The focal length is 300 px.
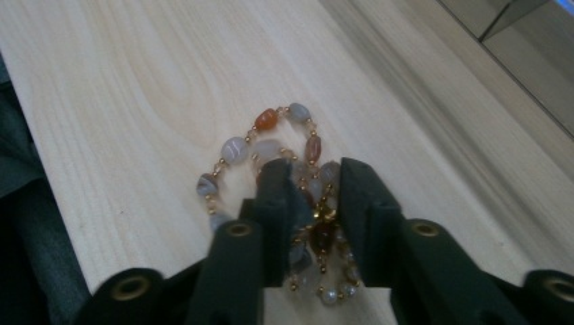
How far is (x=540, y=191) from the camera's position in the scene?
11.2 cm

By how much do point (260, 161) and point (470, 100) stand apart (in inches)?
3.63

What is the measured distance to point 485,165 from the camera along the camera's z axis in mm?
116

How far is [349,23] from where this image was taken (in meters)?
0.14

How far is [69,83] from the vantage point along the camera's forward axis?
0.13 metres

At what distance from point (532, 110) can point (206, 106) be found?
0.14m

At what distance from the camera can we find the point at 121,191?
11.6 cm

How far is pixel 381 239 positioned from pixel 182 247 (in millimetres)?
74

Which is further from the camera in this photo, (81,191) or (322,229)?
(81,191)

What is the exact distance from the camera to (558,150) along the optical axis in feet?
0.38

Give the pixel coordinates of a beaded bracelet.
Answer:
[271, 145]

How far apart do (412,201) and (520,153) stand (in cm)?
4.9

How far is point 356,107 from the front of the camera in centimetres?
12.4

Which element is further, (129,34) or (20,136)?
(20,136)

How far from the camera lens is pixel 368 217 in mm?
70

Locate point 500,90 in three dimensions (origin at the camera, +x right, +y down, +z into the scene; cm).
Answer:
(9.2, -3.1, 12.5)

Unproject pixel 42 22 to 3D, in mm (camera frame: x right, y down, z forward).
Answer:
(-118, -68, 141)

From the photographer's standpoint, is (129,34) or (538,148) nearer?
(538,148)
